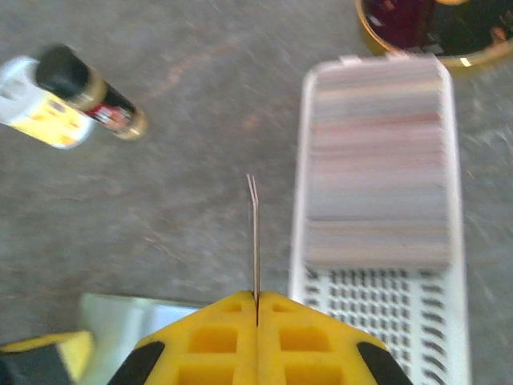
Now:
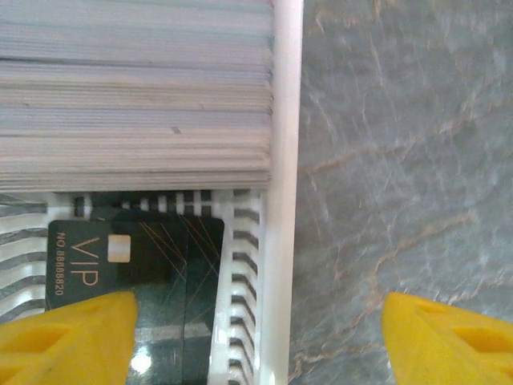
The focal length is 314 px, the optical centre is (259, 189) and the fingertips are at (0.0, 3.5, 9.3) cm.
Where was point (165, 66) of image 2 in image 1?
[397, 218]
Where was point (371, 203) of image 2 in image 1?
out of view
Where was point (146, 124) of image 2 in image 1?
[391, 242]
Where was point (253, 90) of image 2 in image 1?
[439, 227]
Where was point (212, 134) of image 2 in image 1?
[420, 246]
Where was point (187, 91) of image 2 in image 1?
[407, 228]
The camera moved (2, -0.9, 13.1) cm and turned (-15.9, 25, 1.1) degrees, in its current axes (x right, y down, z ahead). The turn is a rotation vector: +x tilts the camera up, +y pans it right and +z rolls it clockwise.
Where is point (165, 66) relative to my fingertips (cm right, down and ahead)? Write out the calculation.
In image 1: (397, 218)
Lens distortion: small
Without the rotation = (397, 218) rotated by (15.9, -25, -1.1) degrees = (252, 129)
Disparity in x = 252 − 165 = 87 px
Pixels from centre = 252 − 259 = -7 px
Depth = (focal length × move right − pixels from centre × move ahead) ÷ disparity = (314 × 2 − (-7) × 13.1) ÷ 87 = (628 − (-91.7)) ÷ 87 = 719.7 ÷ 87 = 8.3 cm
Right of the camera = (x − centre x) × depth ÷ focal length = (165 − 259) × 8.3 ÷ 314 = -2.5 cm
Down from the camera = (y − centre y) × depth ÷ focal length = (66 − 189) × 8.3 ÷ 314 = -3.3 cm
From the fingertips = (right, down, depth) − fingertips = (-2.5, -3.3, 8.3) − (0.0, 3.5, 9.3) = (-2.5, -6.8, -1.0) cm
Would closing now pinch that exact spot? no
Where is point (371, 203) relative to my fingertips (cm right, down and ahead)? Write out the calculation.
In image 1: out of view, so can't triangulate
Depth by eye ≈ 15.2 cm
Right of the camera = (x − centre x) × depth ÷ focal length = (371 − 259) × 15.2 ÷ 314 = 5.4 cm
Down from the camera = (y − centre y) × depth ÷ focal length = (203 − 189) × 15.2 ÷ 314 = 0.7 cm
From the fingertips = (right, down, depth) − fingertips = (5.4, 0.7, 15.2) − (0.0, 3.5, 9.3) = (5.4, -2.8, 5.9) cm
Would closing now pinch that exact spot? no
